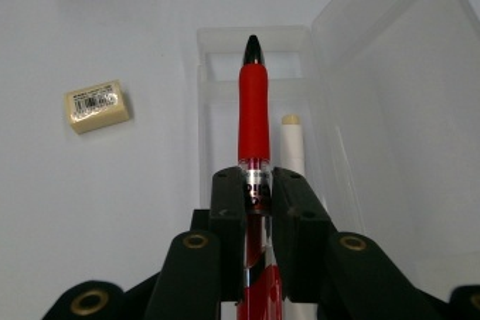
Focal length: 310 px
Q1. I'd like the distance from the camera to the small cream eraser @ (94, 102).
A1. Around 17.8 centimeters.

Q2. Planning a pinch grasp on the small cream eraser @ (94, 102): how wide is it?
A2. Around 3.2 centimeters.

